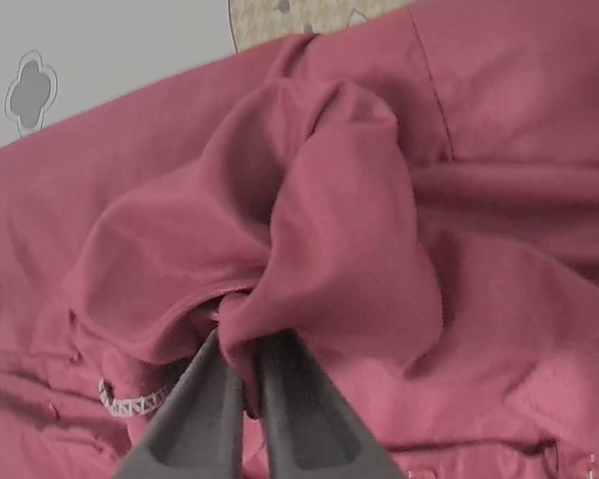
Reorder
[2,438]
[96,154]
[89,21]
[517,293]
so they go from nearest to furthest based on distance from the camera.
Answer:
[517,293]
[96,154]
[89,21]
[2,438]

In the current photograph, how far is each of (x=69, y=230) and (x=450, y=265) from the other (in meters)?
0.137

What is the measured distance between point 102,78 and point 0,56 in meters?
0.100

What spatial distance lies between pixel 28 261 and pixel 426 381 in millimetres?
164

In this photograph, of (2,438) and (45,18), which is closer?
(45,18)

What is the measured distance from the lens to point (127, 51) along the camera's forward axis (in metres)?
0.141

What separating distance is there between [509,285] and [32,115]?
224 mm

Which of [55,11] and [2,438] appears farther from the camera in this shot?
[2,438]

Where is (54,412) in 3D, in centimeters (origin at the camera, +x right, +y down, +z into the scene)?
(-12.6, 10.1, 17.7)

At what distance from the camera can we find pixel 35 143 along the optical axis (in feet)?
0.450

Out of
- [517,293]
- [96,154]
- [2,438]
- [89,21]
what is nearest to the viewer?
[517,293]

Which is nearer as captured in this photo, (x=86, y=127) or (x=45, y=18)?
(x=86, y=127)

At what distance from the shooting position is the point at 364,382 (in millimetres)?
129

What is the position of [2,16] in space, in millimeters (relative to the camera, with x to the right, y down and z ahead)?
(-188, -129, 163)

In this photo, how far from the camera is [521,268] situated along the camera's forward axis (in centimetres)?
10.0

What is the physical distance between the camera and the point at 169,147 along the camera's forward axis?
0.115 m

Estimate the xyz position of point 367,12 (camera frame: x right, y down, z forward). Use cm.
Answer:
(2.6, -7.7, 11.3)

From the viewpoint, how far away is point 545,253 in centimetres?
9.9

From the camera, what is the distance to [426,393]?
126 millimetres

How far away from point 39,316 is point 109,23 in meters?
0.142

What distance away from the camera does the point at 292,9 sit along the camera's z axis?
120mm

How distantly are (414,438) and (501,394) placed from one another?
33 mm

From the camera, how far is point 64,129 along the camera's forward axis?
131 millimetres
